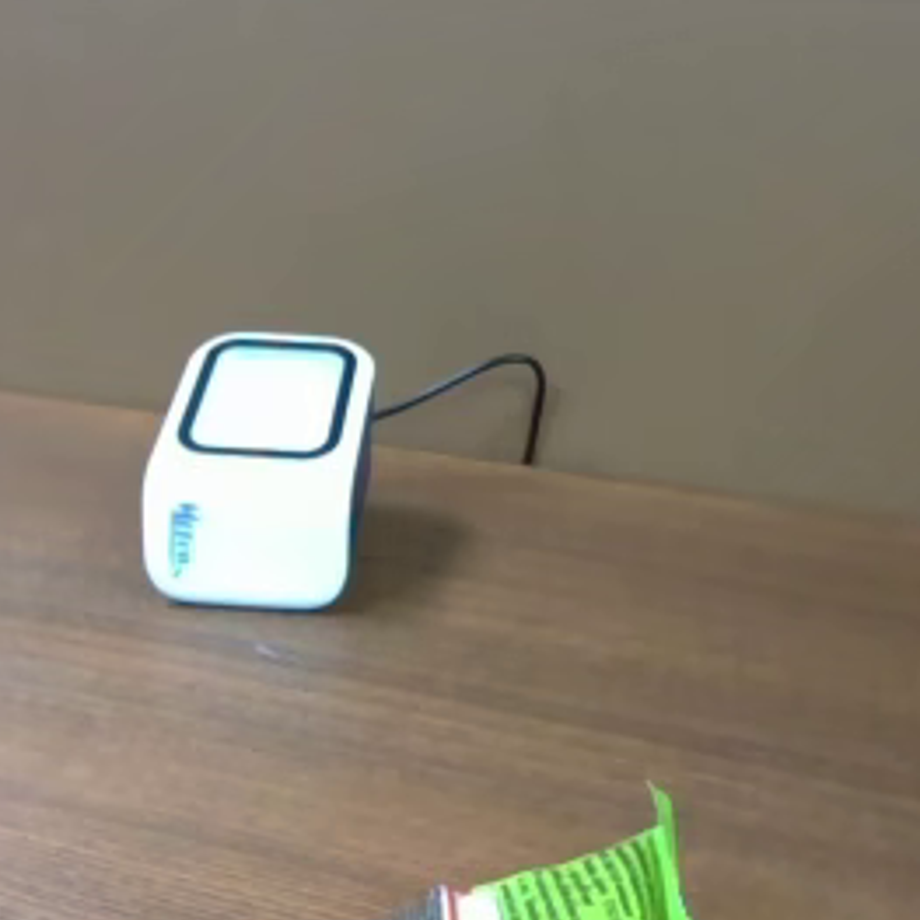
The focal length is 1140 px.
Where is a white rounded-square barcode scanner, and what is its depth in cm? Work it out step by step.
Pixel: (257, 473)
Edge pixels: (149, 462), (366, 478)
Size in the image = √((366 - 149)² + (478 - 462)²) = 218 px
True size ≈ 9.3 cm
Depth = focal length × true size / size in the image = 1140 × 9.3 / 218 = 48.6 cm
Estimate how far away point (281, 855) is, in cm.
36.2
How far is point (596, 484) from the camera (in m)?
0.634
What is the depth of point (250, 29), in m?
0.590
